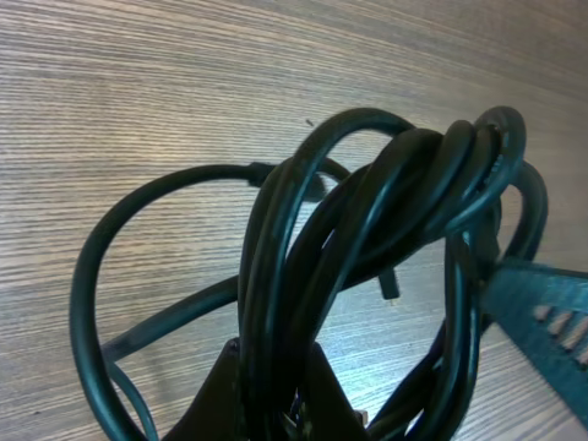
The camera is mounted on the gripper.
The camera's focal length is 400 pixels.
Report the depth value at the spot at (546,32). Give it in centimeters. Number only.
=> 41.4
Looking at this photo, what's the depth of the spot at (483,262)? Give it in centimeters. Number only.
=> 12.6
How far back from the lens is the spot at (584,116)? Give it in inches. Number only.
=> 18.5
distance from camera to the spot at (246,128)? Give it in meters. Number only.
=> 0.242
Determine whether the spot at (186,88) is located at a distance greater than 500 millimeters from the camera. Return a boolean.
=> False
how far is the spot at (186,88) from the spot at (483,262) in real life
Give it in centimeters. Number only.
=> 17.5
